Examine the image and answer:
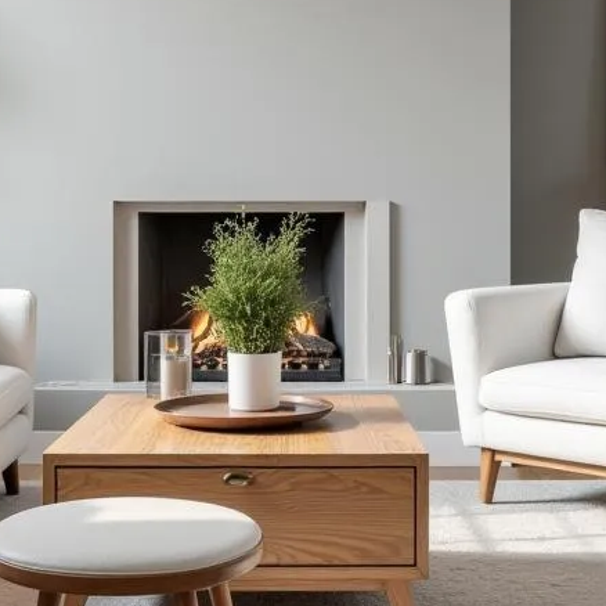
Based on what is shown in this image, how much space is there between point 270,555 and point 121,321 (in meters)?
2.18

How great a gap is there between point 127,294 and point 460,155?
4.27 feet

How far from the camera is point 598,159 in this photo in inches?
208

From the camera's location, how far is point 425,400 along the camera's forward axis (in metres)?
4.90

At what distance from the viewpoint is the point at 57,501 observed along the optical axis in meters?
2.90

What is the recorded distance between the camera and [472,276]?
16.2 ft

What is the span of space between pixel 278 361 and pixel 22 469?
176 centimetres

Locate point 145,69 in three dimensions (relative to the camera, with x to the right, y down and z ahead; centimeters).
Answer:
(-56, -83, 483)

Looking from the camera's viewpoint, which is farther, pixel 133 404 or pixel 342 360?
pixel 342 360

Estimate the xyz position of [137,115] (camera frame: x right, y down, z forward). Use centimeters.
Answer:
(-59, -67, 485)

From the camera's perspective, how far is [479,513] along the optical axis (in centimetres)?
407

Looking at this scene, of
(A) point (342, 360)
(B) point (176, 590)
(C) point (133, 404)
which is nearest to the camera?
(B) point (176, 590)

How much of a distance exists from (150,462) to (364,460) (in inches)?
17.8

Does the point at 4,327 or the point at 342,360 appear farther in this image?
the point at 342,360

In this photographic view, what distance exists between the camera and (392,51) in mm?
4848

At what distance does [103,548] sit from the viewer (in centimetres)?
204

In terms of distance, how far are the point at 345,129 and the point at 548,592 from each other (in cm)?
211

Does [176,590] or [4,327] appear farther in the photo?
[4,327]

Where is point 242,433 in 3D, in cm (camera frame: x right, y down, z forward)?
(-14, 30, 316)

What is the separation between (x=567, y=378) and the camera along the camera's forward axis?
402cm

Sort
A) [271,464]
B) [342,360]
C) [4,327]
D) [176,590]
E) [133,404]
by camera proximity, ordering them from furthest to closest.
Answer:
1. [342,360]
2. [4,327]
3. [133,404]
4. [271,464]
5. [176,590]

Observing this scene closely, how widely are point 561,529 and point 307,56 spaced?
6.28ft

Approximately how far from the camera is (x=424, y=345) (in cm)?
497
